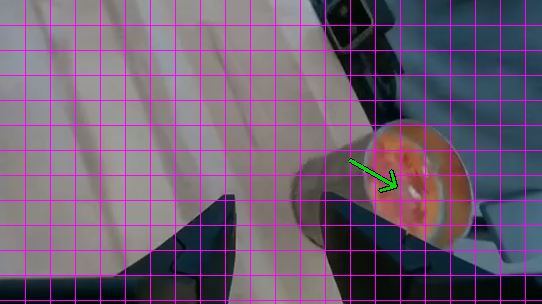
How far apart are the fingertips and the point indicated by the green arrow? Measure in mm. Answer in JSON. {"answer_mm": 103}
